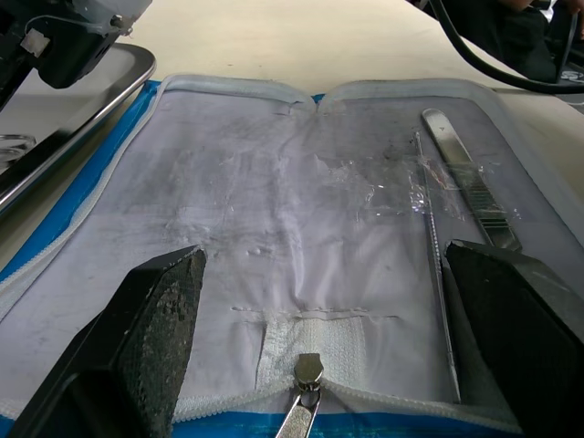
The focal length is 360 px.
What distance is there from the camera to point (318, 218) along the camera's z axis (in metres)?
0.110

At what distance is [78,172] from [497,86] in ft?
0.679

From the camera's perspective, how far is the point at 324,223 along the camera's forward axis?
0.357 feet

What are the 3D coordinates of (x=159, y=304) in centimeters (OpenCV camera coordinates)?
(-2.3, 1.5, 6.4)

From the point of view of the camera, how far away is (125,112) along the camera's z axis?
167mm

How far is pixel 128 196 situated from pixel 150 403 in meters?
0.075

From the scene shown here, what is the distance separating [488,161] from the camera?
0.130m

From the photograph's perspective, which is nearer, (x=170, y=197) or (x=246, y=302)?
(x=246, y=302)

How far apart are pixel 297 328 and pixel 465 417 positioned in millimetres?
39

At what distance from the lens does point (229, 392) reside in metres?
0.077

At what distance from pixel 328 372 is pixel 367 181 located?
0.218 ft

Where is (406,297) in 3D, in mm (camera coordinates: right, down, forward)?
(29, 19, 91)

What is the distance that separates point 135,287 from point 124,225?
52 mm

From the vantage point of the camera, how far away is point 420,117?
15.7 cm

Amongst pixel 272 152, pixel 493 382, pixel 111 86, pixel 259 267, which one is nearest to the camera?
pixel 493 382

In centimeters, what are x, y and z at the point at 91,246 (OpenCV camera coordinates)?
(-5.7, 0.8, 10.3)

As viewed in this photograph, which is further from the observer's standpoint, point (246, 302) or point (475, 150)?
point (475, 150)

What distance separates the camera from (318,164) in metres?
0.129

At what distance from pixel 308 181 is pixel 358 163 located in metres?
0.021

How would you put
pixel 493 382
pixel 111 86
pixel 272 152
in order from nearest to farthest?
1. pixel 493 382
2. pixel 272 152
3. pixel 111 86

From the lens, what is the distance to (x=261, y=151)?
137 mm

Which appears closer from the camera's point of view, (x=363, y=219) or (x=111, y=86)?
(x=363, y=219)

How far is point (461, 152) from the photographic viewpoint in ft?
0.438
